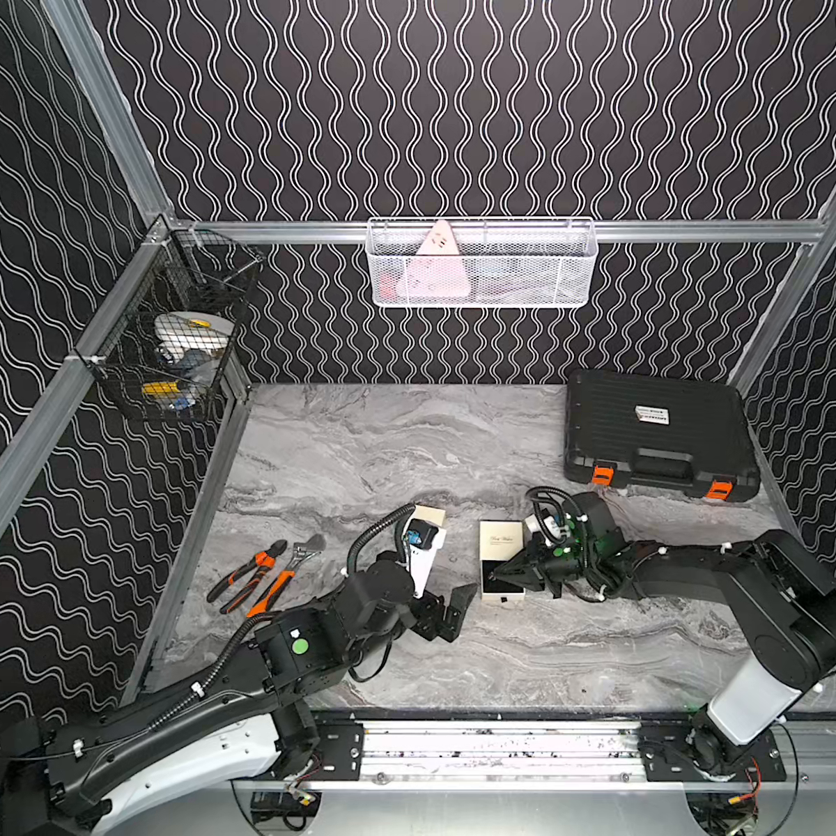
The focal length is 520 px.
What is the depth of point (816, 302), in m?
1.005
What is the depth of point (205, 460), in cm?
113.7
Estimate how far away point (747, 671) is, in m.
0.566
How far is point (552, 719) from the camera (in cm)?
80.4
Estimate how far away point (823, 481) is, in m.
0.974
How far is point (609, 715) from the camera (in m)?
0.811
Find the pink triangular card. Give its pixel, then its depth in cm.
(439, 271), 87.8 cm
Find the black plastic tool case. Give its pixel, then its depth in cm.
(621, 430), 106.5 cm
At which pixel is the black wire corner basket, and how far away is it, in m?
(164, 348), 0.846 m
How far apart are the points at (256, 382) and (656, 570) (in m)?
1.011
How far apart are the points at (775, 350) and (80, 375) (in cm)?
127.8
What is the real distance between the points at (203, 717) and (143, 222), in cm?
84.1
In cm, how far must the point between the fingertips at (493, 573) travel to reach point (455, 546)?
11.7
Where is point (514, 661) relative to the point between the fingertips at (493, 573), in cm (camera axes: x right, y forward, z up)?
3.2, -3.3, -13.5
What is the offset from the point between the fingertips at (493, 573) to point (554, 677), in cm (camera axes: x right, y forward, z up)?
9.5, -5.0, -15.3
